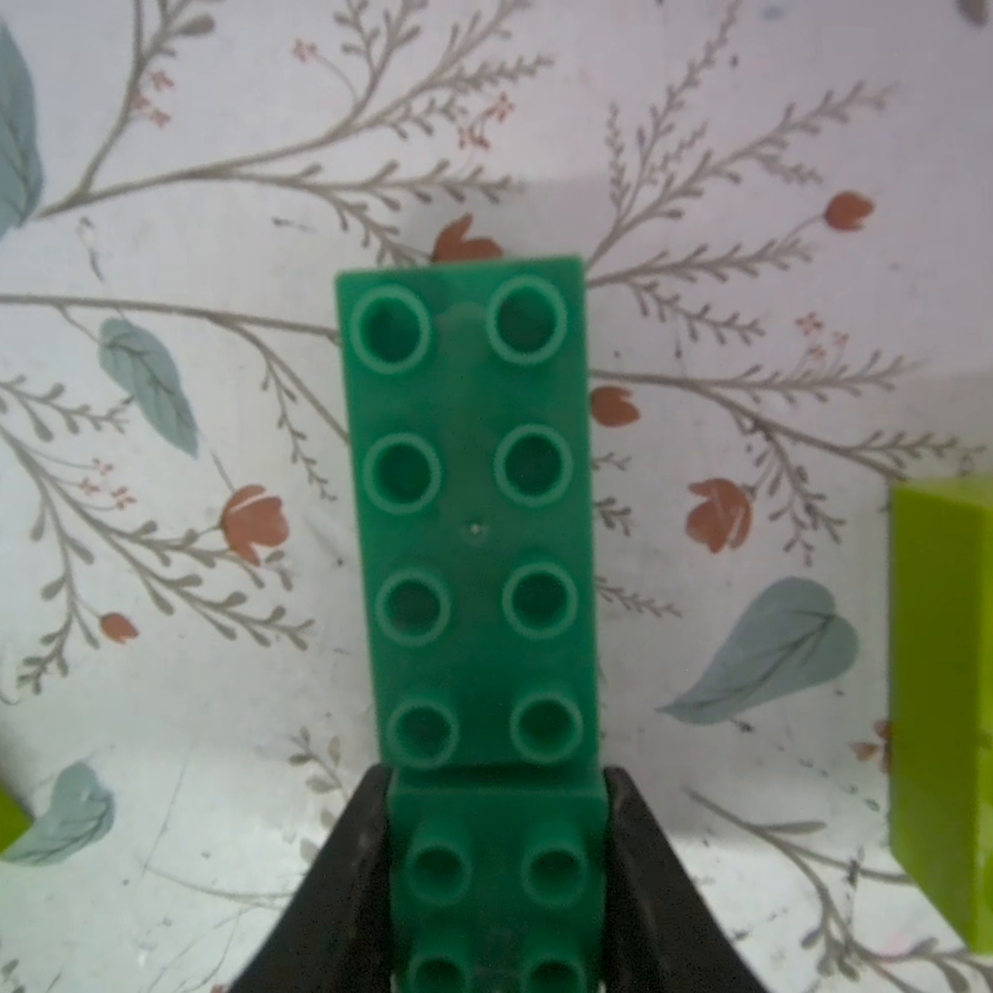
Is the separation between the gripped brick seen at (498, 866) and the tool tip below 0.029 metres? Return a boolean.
true
